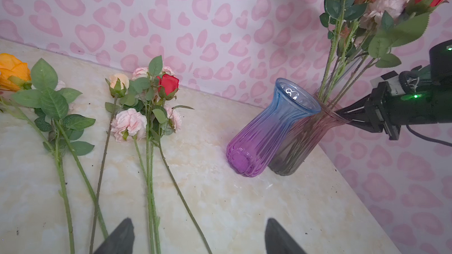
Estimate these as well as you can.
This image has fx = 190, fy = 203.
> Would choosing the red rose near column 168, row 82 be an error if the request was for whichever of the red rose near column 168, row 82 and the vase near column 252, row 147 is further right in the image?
yes
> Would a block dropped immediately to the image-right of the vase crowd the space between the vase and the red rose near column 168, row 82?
no
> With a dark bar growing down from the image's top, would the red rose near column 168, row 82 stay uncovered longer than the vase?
no
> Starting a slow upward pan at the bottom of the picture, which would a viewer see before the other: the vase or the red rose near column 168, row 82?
the vase
